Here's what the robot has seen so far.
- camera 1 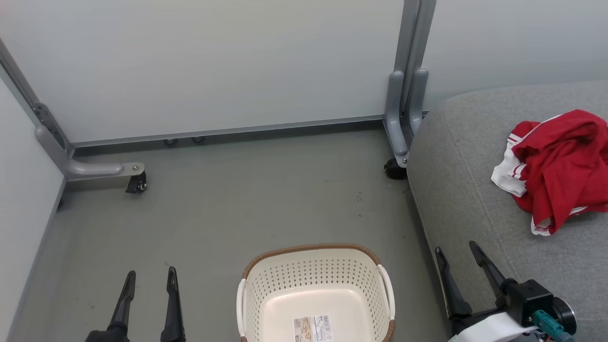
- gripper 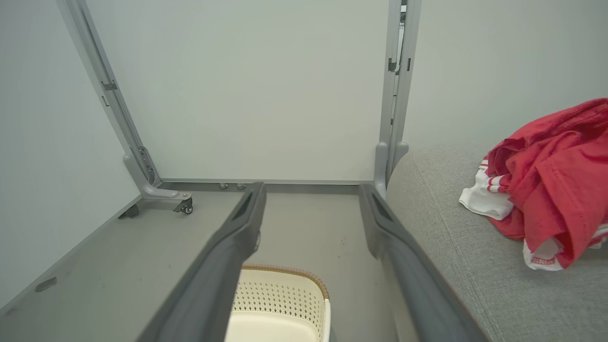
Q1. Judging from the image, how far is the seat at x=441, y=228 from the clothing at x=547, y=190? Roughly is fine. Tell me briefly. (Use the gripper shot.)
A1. Straight-line distance, the seat at x=441, y=228 to the clothing at x=547, y=190: 131mm.

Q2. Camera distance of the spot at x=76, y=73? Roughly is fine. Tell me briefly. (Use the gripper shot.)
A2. The spot at x=76, y=73 is at a depth of 678mm.

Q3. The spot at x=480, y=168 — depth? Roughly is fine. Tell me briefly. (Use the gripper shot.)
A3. The spot at x=480, y=168 appears at a camera distance of 380mm.

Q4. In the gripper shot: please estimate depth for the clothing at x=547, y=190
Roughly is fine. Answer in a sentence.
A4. Seen from the camera, the clothing at x=547, y=190 lies at a depth of 220mm.

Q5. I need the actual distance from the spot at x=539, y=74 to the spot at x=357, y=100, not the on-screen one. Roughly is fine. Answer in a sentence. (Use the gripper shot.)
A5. Taking depth into account, the spot at x=539, y=74 and the spot at x=357, y=100 are 509mm apart.

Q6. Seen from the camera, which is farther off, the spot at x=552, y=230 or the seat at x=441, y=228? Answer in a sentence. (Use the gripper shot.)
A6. From the camera's viewpoint, the farther of the spot at x=552, y=230 and the seat at x=441, y=228 is the seat at x=441, y=228.

